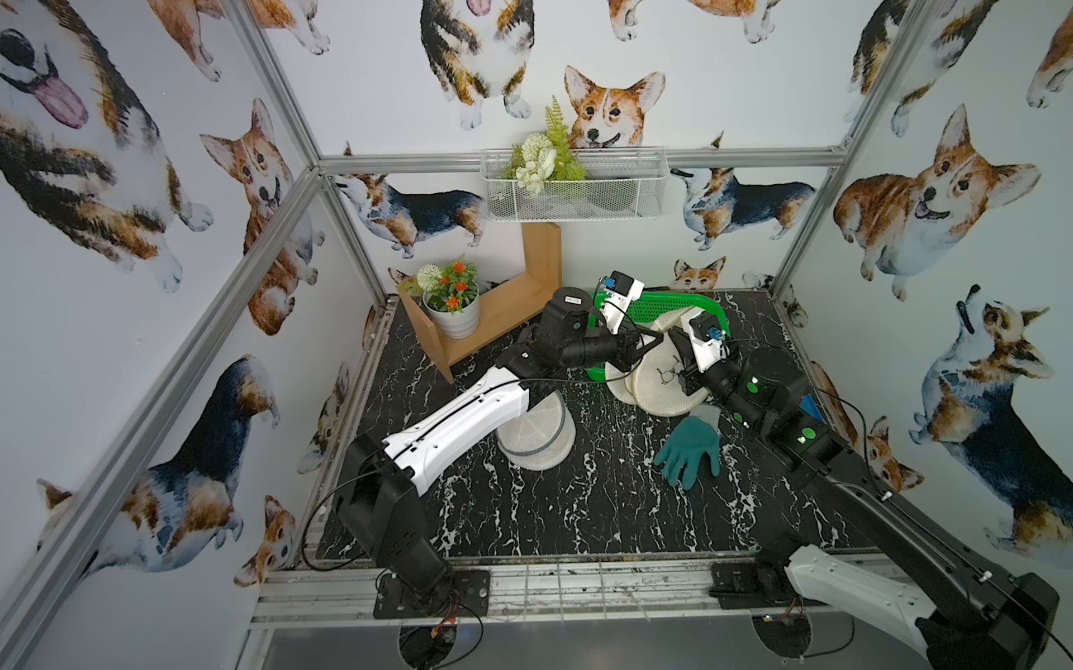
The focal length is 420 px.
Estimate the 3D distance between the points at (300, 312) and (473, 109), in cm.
55.3
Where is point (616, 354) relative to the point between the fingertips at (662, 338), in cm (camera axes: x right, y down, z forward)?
-8.4, 2.5, -5.6
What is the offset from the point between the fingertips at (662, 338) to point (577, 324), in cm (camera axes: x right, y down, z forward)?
-14.7, -2.2, -12.7
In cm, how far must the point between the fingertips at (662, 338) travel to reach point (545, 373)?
24.1
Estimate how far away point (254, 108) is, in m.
0.773
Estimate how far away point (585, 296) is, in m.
0.590
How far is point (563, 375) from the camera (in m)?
0.594
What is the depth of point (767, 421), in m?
0.528
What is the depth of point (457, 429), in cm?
48.5
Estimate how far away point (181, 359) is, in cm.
58.3
